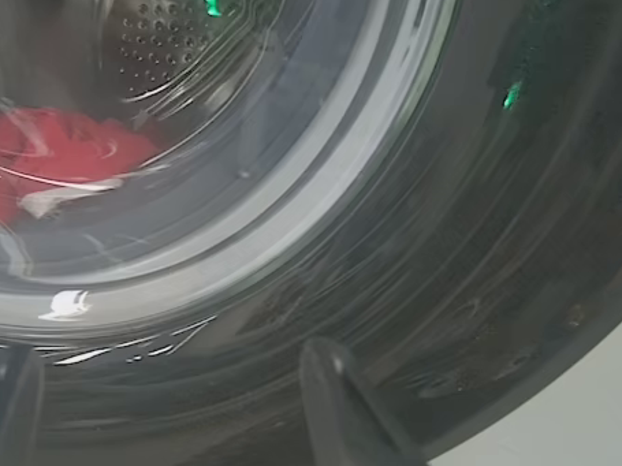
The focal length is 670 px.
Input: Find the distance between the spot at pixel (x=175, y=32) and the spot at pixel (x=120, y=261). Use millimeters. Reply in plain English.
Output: Somewhere around 119 millimeters.
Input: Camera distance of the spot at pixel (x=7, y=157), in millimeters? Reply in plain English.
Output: Estimated at 342 millimeters.
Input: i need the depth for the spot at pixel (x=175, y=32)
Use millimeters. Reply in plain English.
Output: About 336 millimeters.
